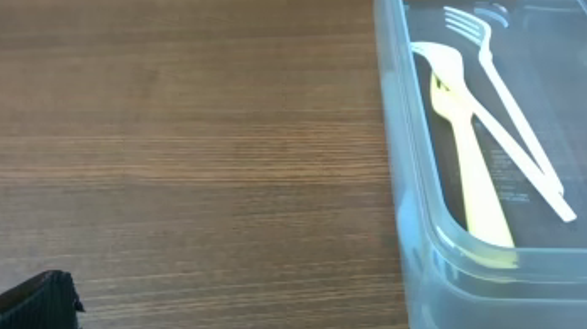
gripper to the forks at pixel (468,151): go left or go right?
Right
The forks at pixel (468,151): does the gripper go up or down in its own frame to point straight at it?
Down
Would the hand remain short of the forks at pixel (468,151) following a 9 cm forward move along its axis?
Yes
